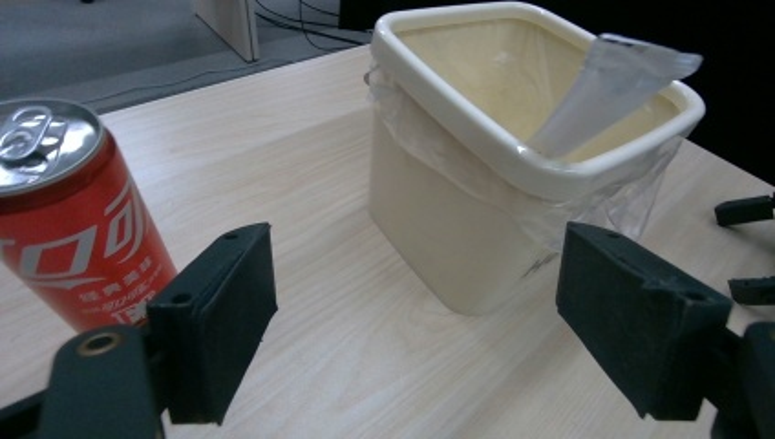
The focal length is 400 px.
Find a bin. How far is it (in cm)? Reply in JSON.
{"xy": [474, 202], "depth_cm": 21.4}
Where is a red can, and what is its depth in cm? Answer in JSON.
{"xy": [81, 244], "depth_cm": 15.4}
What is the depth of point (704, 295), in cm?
6.4
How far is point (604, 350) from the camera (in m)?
0.082
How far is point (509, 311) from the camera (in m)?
0.294
